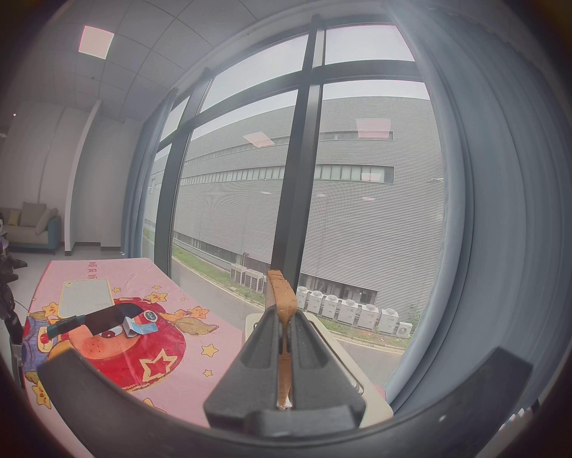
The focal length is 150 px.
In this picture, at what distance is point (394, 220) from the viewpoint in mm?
530

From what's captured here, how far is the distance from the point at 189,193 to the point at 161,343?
53.68 inches

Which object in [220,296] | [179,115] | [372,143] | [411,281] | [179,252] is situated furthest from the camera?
[179,115]

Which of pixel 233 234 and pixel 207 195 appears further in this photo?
pixel 207 195

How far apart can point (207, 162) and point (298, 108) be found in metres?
0.933

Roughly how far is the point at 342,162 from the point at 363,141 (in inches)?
5.85

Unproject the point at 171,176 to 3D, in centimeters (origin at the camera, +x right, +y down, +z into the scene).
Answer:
(-120.3, -55.9, 137.0)

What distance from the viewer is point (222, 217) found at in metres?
1.053

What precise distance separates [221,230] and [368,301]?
981mm

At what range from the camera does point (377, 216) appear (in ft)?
1.862

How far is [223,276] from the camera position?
40.42 inches

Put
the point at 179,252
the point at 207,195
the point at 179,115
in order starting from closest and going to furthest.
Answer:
the point at 207,195 → the point at 179,252 → the point at 179,115

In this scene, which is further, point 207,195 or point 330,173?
point 207,195

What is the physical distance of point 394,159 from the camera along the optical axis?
0.532 m

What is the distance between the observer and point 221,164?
1.101m

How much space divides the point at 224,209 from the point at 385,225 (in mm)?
971

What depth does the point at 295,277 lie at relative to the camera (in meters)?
0.701

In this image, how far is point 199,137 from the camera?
132.0cm

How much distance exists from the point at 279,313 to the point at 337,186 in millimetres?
662

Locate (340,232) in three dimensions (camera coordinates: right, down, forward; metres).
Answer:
(0.236, 0.017, 0.637)

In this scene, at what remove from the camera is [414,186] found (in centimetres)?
48.8

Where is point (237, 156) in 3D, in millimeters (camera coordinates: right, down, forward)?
(-340, -511, 1017)

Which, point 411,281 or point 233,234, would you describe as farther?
point 233,234
